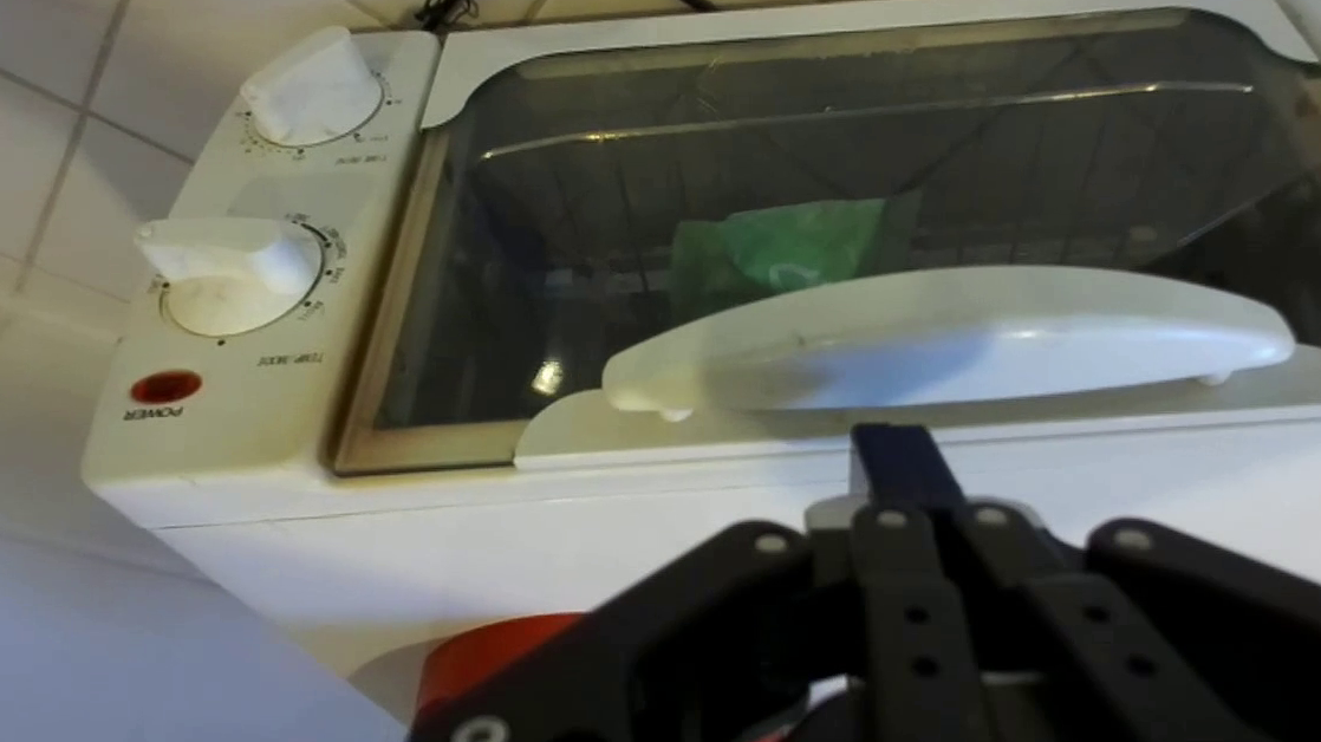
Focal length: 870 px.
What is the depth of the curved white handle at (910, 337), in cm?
18.4
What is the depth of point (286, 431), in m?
0.198
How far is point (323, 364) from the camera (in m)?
0.209
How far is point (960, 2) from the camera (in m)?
0.292
